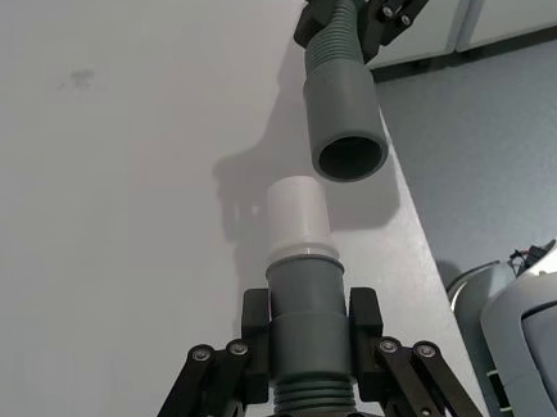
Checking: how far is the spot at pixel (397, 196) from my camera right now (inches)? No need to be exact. 12
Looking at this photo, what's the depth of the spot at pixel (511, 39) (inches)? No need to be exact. 53
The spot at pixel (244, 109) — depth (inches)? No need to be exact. 13
